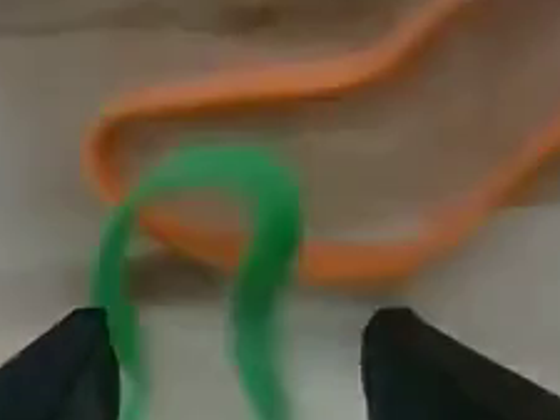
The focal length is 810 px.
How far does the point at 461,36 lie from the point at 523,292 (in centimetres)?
3.6

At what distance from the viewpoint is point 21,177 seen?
108 millimetres

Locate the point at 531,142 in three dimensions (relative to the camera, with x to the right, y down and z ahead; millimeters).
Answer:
(30, -8, 103)

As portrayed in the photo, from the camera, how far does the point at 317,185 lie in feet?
0.350

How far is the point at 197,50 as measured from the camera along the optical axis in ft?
0.328

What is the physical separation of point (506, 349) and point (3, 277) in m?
0.071

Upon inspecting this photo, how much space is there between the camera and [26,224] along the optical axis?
0.111 m

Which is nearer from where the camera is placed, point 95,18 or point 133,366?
point 95,18

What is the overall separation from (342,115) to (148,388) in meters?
0.051

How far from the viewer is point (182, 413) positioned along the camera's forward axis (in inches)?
4.83

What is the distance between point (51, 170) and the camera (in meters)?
0.107

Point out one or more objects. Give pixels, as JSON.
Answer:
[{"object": "green rubber band", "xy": [185, 366]}, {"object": "orange band", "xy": [476, 65]}]

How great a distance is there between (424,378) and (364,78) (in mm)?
36

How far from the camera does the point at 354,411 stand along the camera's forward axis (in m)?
0.121

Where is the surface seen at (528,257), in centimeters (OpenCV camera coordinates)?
(3.2, 0.6, 11.0)

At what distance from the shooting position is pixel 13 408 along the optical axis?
72mm
